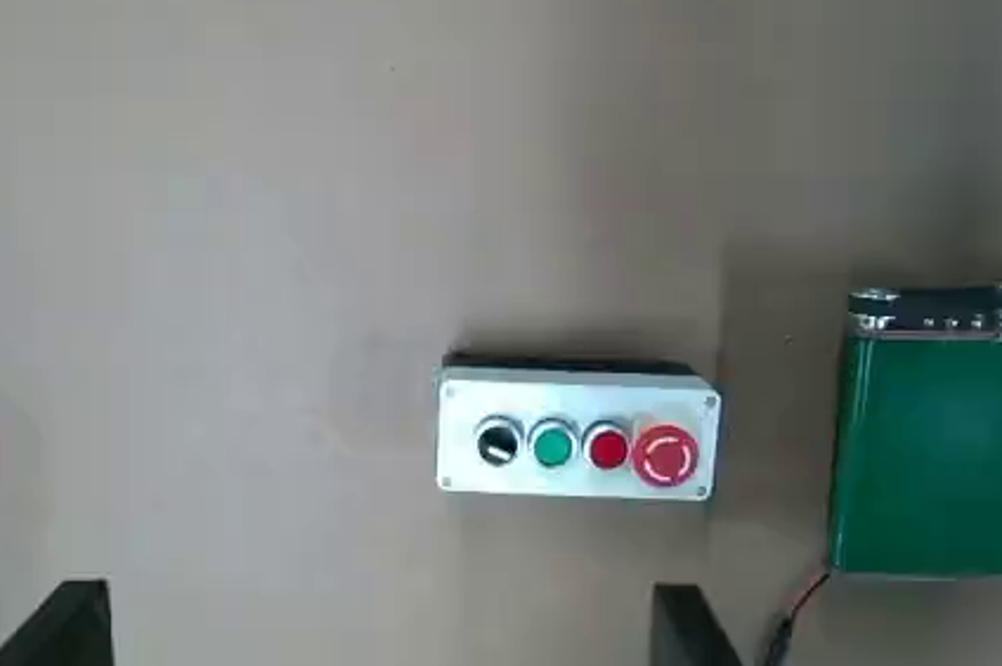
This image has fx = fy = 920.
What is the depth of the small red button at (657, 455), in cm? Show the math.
True size: about 3.8 cm
Endpoints: (634, 455), (698, 455)
Apparent size = 698 - 634 = 64 px
Depth = focal length * true size / apparent size = 920 * 3.8 / 64 = 54.6 cm
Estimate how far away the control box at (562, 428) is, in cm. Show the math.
True size: about 16.8 cm
Endpoints: (440, 423), (717, 435)
Apparent size = sqrt((717 - 440)^2 + (435 - 423)^2) = 277 px
Depth = focal length * true size / apparent size = 920 * 16.8 / 277 = 55.8 cm
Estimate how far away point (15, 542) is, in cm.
65.0
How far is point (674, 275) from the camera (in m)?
0.606
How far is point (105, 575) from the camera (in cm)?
65.3
